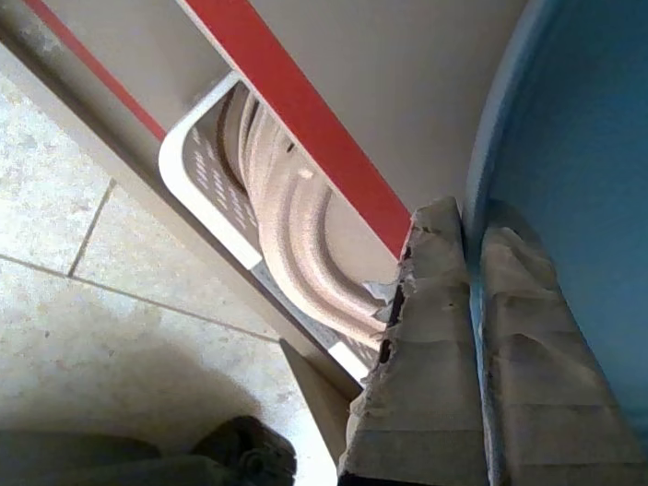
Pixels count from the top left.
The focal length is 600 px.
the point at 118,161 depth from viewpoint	18.9 inches
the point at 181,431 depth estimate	27.3 inches
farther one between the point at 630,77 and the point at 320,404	The point at 320,404
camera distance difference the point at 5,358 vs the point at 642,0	18.7 inches
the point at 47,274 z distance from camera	23.8 inches
